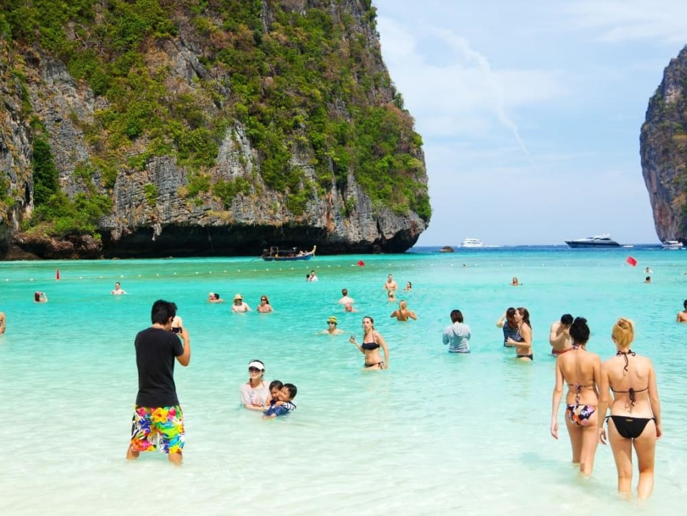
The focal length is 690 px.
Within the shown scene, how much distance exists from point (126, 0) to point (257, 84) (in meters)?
15.2

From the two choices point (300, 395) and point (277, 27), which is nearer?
point (300, 395)

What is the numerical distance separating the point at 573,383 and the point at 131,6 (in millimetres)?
69596

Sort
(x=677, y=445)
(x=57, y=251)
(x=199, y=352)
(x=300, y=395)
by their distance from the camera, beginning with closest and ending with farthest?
(x=677, y=445)
(x=300, y=395)
(x=199, y=352)
(x=57, y=251)

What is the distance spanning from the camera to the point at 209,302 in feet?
83.4

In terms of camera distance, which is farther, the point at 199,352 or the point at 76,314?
the point at 76,314

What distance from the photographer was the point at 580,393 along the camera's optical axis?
6514 mm

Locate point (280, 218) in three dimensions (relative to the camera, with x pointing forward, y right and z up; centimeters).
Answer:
(6695, -615, 380)

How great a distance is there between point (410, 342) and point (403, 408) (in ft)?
21.0

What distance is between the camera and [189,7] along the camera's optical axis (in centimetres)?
6873

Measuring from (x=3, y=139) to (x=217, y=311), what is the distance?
3862 cm

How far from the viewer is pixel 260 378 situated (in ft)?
32.0

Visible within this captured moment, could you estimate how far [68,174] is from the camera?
61.0 metres

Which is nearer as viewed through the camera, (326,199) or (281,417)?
(281,417)

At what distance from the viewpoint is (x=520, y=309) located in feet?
46.7

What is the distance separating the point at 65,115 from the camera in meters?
62.0

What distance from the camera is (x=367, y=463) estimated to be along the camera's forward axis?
748cm

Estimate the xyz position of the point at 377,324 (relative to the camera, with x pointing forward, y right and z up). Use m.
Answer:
(19.65, 0.97, -1.91)

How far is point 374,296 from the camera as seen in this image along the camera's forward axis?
93.9ft

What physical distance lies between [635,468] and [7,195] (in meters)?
53.7

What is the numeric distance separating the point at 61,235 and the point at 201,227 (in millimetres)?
11732

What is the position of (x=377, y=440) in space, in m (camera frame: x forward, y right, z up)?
(8.32, 0.41, -2.20)

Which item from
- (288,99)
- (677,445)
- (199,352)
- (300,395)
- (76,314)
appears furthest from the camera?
(288,99)
